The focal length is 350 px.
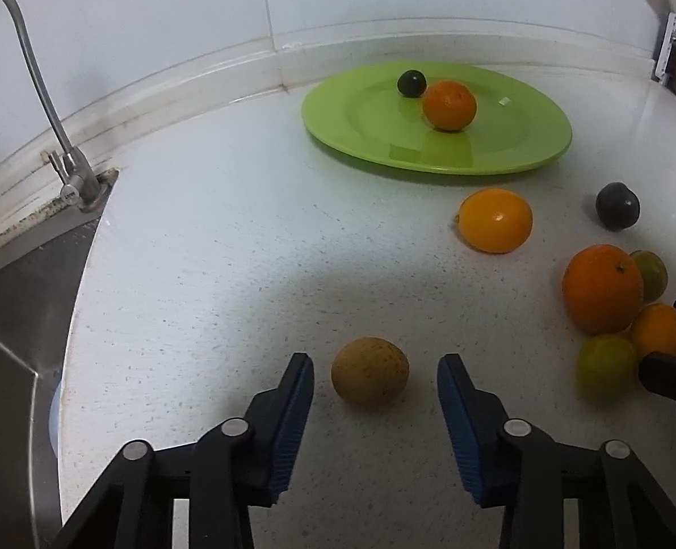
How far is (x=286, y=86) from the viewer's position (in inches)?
13.37

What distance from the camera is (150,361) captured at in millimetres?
148

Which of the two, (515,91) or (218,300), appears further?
(515,91)

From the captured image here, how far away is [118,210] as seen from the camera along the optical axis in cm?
23.5

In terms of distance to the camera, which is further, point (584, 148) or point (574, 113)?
point (574, 113)

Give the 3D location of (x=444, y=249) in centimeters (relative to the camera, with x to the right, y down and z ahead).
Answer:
(5.3, -1.3, 16.9)

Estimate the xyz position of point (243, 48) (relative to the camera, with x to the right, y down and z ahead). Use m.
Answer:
(-0.107, -0.238, 0.306)

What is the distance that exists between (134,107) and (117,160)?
62 mm

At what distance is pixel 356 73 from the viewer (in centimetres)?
29.8

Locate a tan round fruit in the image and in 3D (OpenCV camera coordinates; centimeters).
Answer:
(369, 372), at (1.0, 3.3, 11.3)

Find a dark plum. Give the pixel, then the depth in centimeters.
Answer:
(412, 83), 26.6 centimeters

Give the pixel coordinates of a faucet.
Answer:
(39, 75)

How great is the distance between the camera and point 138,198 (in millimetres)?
241

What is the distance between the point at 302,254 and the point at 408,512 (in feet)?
0.422

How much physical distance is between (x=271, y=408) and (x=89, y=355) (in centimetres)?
13.7

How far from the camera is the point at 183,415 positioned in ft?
0.423

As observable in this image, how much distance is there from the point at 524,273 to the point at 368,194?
0.328 feet

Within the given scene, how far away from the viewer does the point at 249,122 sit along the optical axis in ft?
0.960

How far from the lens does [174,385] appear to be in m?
0.139
